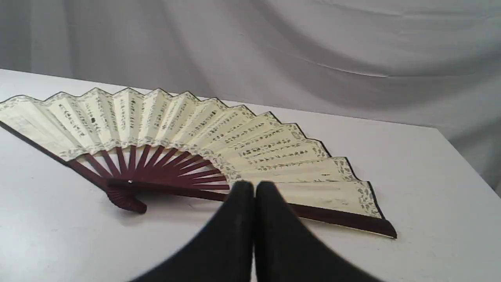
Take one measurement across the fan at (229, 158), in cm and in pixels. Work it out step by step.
Physical size ≈ 46.4 cm
Edges: (21, 138), (352, 170)
Size in the image = sqrt((352 - 21)^2 + (170 - 138)^2) = 333 px
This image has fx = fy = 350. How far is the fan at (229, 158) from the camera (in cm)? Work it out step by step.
Distance from the camera = focal length * physical size / size in the image = 350 * 46.4 / 333 = 48.8 cm
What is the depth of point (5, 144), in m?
0.473
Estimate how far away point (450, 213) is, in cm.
45.9
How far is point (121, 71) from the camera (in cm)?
141.6
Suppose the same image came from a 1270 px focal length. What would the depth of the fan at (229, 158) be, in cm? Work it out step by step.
Distance from the camera = focal length * physical size / size in the image = 1270 * 46.4 / 333 = 177.0 cm
